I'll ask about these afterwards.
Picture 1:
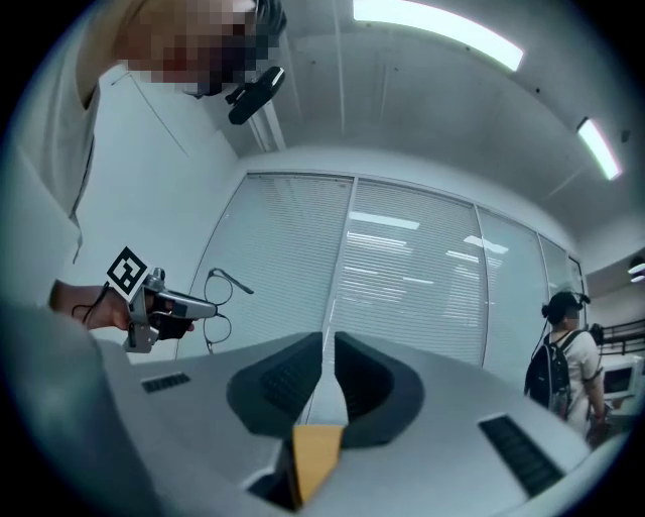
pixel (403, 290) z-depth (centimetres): 83.0
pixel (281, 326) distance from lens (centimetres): 82.9
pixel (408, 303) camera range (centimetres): 80.3
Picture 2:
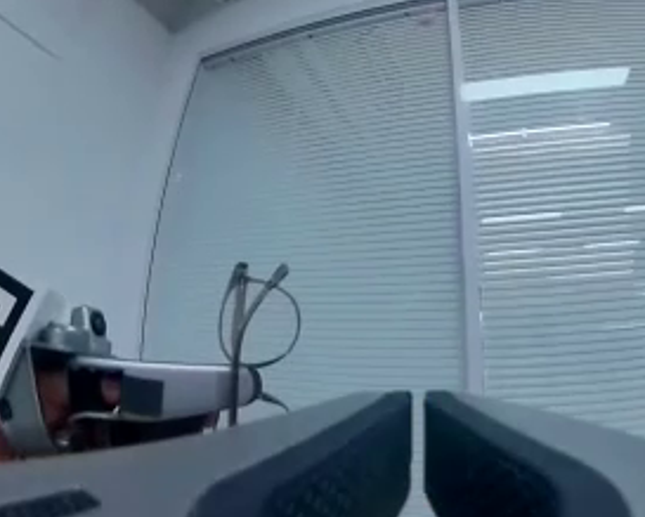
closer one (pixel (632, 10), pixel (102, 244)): pixel (632, 10)
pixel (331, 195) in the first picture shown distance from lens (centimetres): 112.5
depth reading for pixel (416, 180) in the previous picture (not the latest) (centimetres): 109.4
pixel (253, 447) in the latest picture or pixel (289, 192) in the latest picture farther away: pixel (289, 192) in the latest picture
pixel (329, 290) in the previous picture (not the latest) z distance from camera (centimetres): 88.0
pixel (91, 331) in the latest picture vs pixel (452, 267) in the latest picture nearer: pixel (91, 331) in the latest picture
